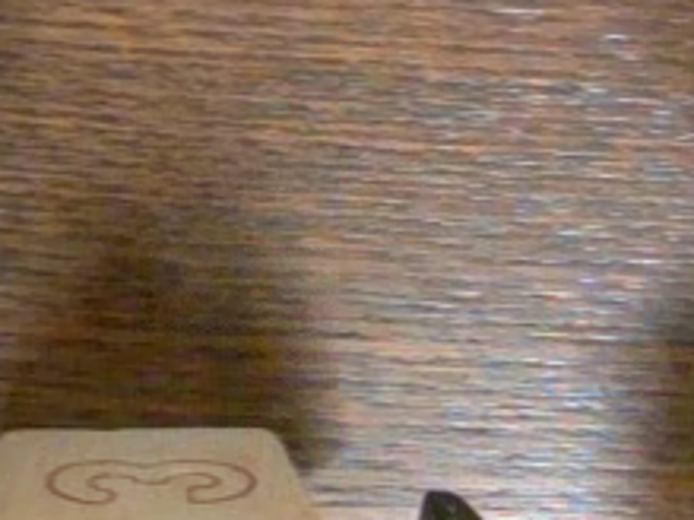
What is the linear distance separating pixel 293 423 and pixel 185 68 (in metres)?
0.039

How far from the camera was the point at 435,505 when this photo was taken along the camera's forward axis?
9.1 centimetres

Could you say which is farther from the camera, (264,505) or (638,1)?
(638,1)

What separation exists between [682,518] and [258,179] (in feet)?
0.198

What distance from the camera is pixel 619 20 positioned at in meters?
0.112

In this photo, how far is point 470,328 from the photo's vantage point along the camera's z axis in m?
0.114

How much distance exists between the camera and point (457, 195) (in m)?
0.111

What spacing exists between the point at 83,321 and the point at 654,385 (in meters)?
0.062

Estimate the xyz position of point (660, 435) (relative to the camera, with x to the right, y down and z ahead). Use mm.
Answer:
(33, 19, 121)

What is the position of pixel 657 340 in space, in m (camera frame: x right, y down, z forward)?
(0.032, 0.008, 0.119)

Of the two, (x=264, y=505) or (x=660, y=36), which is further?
(x=660, y=36)

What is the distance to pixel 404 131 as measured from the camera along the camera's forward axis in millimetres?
109

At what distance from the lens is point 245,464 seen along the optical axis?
0.317 feet

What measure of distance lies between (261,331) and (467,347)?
2.2 cm

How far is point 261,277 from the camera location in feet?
0.353

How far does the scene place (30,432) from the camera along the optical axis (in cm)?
10.4

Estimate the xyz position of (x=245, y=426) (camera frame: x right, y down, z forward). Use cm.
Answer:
(-1.1, 1.8, 11.0)

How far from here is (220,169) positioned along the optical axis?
0.105 m

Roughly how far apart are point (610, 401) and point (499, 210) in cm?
2.4

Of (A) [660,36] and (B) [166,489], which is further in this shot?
(A) [660,36]

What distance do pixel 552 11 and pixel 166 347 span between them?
0.053m
